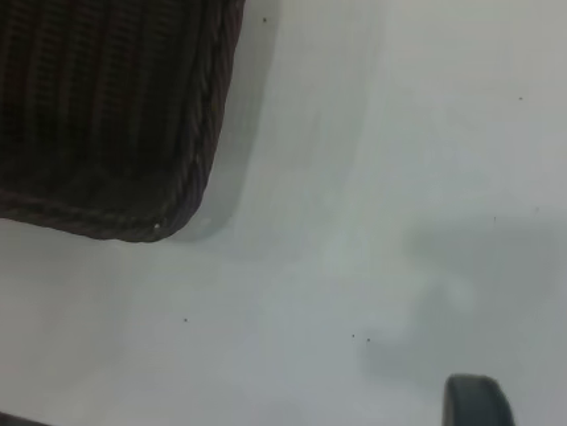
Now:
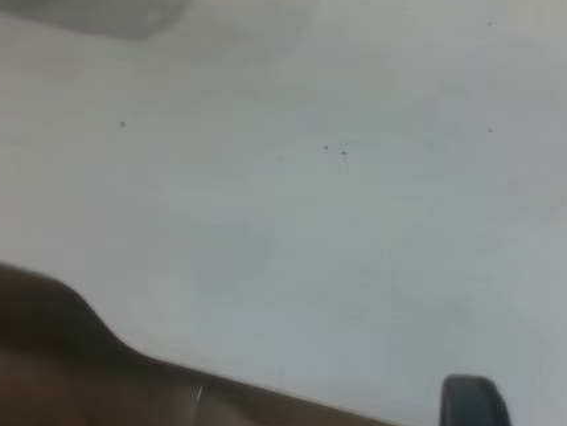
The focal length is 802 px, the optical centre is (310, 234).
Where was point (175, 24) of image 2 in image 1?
[224, 230]
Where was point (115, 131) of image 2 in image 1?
[182, 328]
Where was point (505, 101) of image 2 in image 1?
[510, 293]
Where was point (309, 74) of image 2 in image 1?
[340, 272]
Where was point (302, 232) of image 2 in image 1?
[337, 412]
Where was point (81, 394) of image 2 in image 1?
hidden
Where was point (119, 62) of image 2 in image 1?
[181, 267]
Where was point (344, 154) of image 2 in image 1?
[371, 343]
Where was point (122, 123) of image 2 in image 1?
[187, 321]
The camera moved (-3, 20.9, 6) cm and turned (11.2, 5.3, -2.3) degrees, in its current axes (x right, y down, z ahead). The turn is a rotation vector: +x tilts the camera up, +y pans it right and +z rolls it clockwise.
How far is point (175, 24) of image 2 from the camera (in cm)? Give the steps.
Match in image 1: (224, 230)
Lens distortion: small
With the camera's turn undone = (224, 230) rotated by (-11.2, -5.3, 2.3) degrees = (143, 385)
Parallax in y = 385 - 24 = 361 px
Pixels from centre = 385 - 234 = 151 px
Depth = (focal length · move down - pixels from centre · move ahead) / parallax = (802 · 20.9 - 151 · 6) / 361 = (16761.8 - 906) / 361 = 15855.8 / 361 = 43.9 cm
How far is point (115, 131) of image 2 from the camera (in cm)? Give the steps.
Match in image 1: (182, 328)
Lens distortion: small
With the camera's turn undone = (182, 328) rotated by (-11.2, -5.3, 2.3) degrees = (90, 489)
Parallax in y = 489 - 131 = 358 px
Pixels from centre = 489 - 234 = 255 px
Depth = (focal length · move down - pixels from centre · move ahead) / parallax = (802 · 20.9 - 255 · 6) / 358 = (16761.8 - 1530) / 358 = 15231.8 / 358 = 42.5 cm
